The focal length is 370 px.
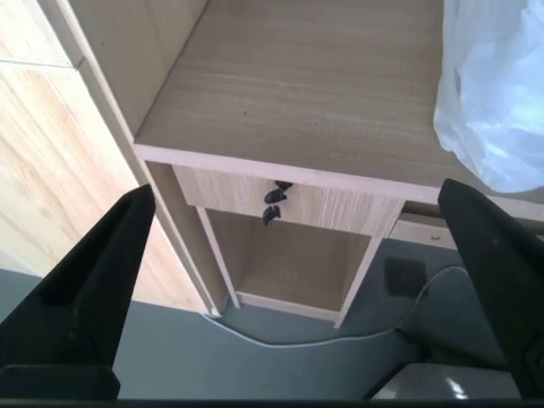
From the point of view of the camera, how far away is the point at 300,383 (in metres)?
0.962

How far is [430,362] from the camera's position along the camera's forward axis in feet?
3.227

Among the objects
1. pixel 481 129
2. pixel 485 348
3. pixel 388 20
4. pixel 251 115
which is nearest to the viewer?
pixel 481 129

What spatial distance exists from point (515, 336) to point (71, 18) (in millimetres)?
366

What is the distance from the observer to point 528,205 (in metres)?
0.390

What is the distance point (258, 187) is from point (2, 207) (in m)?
0.487

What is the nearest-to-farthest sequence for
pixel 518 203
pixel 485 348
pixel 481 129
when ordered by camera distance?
pixel 481 129 < pixel 518 203 < pixel 485 348

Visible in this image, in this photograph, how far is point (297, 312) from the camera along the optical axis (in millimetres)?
1024

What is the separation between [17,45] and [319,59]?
35.1 cm

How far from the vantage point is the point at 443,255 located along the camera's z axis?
3.774 feet

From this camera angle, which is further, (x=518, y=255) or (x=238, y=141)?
(x=238, y=141)

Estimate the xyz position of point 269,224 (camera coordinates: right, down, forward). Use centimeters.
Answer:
(-1.0, 6.0, 105.2)

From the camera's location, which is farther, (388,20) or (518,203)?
(388,20)

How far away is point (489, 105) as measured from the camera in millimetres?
334

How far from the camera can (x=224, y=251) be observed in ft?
2.552

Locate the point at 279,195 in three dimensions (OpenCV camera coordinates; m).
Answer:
(0.008, -0.010, 0.450)

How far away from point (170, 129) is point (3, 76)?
6.72 inches

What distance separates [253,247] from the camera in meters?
1.019

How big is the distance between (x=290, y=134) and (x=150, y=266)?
1.532 ft

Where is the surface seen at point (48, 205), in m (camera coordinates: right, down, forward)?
(-0.370, 0.003, 0.596)

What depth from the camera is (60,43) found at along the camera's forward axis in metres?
0.310

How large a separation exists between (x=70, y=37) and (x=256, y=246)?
76.2 centimetres
